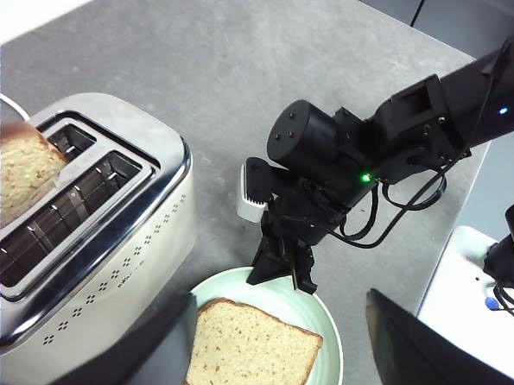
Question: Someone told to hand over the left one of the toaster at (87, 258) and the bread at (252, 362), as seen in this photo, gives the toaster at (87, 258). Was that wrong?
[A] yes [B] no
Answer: B

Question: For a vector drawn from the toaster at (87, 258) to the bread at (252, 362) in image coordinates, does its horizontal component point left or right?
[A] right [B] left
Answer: A

